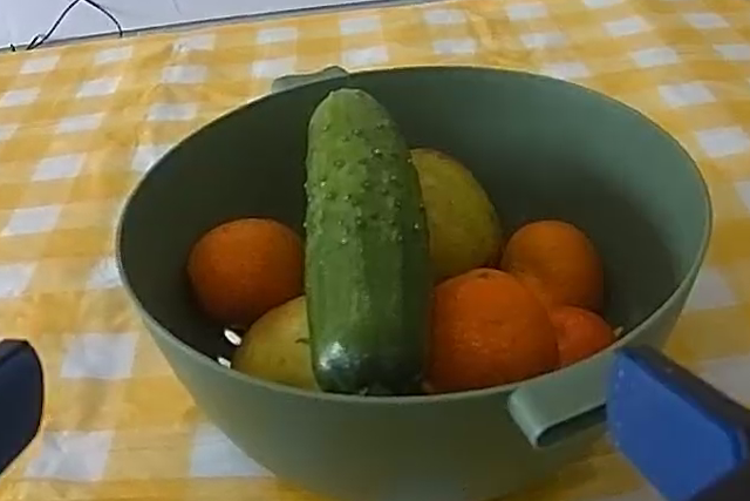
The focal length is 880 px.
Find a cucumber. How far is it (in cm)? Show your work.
Position in the image: (370, 270)
Endpoints: (306, 241), (427, 241)
Size in pixels = 427 - 306 = 121 px
Real size ~ 3.5 cm
Distance = focal length * real size / size in pixels = 880 * 3.5 / 121 = 25.5 cm
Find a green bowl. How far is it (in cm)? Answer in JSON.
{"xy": [552, 148], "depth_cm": 35.5}
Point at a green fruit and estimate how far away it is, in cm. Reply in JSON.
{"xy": [461, 217], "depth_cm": 33.2}
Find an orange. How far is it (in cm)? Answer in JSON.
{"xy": [246, 264], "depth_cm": 31.4}
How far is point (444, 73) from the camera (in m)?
0.373
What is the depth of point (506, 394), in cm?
20.5
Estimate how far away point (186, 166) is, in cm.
33.8
